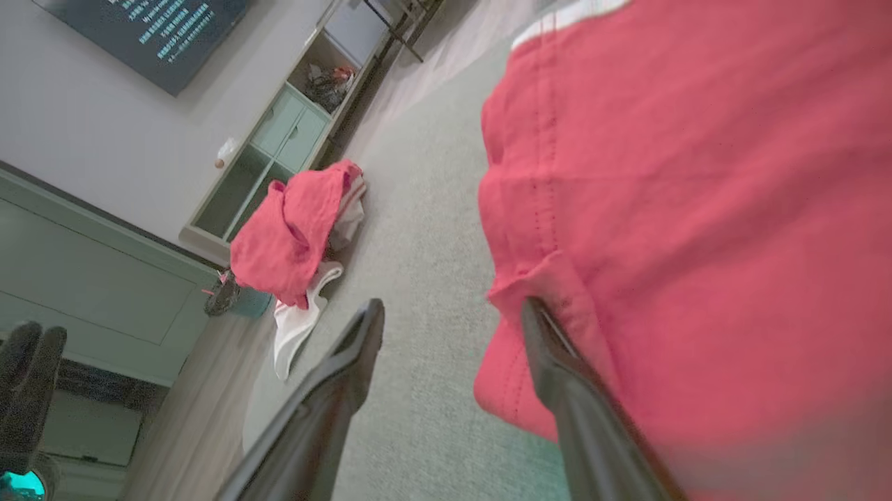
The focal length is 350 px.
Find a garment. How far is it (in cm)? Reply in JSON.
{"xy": [289, 343], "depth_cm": 31.0}
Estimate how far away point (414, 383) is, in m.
0.180
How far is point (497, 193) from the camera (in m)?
0.114
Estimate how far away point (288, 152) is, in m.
1.912
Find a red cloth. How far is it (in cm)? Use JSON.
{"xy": [277, 248], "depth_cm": 30.9}
